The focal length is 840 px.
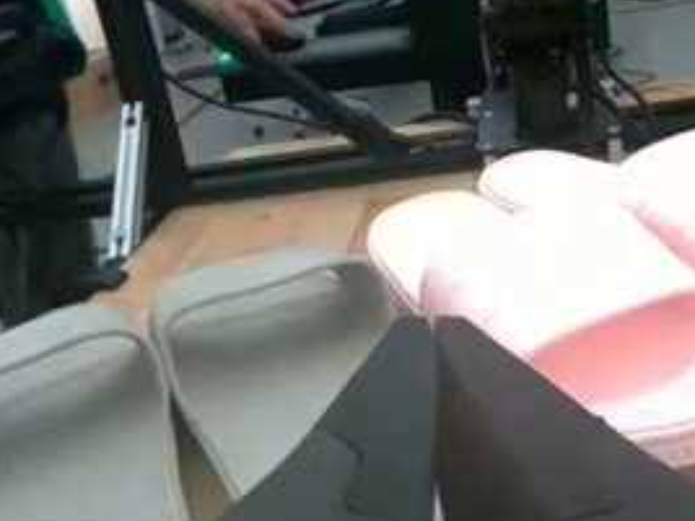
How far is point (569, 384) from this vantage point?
0.990 ft

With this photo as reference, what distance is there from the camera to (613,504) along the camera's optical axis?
0.062 m

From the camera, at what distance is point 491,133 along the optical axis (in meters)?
0.751

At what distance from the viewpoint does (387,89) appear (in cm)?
116.9

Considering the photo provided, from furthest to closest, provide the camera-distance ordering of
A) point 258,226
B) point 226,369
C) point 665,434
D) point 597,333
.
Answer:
point 258,226
point 226,369
point 597,333
point 665,434

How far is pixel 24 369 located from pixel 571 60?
540 millimetres

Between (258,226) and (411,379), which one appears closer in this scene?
(411,379)

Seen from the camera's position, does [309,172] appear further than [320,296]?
Yes

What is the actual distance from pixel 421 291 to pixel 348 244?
29.7 centimetres

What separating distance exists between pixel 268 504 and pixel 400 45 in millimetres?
1123

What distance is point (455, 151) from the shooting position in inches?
29.80

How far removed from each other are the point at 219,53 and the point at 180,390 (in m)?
0.556

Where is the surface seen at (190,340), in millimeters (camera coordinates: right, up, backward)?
(-63, -32, -344)

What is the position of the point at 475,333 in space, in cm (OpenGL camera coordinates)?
(1.5, -0.9, -10.2)

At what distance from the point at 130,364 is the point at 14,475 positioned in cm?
5.7

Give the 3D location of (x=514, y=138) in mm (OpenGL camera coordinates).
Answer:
(149, 109, -738)

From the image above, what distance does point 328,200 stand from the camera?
76.0cm

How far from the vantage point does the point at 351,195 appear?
0.762 metres

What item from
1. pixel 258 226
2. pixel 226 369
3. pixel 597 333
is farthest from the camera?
pixel 258 226

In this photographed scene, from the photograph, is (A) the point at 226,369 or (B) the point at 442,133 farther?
(B) the point at 442,133

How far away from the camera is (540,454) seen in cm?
7.0

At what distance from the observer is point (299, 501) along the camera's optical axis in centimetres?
6.2

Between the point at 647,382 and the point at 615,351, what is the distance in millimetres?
16
